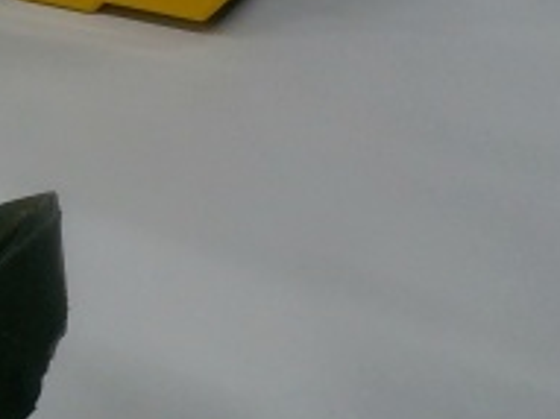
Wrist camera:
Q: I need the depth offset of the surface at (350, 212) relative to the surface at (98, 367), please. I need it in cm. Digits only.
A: 4.8
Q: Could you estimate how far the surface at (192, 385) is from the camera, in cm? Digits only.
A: 17.9
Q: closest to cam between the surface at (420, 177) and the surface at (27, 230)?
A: surface at (27, 230)
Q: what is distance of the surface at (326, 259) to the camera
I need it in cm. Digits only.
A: 21.3
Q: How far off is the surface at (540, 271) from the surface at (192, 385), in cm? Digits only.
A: 11.9
